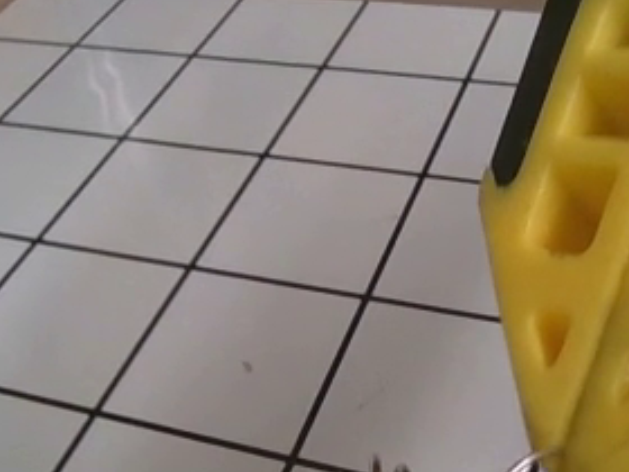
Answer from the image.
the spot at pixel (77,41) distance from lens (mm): 690
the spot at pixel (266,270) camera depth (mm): 469
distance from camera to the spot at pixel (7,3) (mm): 761
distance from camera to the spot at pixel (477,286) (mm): 438
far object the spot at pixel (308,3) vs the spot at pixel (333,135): spot at pixel (308,3)
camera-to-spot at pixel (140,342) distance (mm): 442
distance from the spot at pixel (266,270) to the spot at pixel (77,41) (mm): 314
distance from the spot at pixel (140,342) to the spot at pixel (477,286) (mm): 169
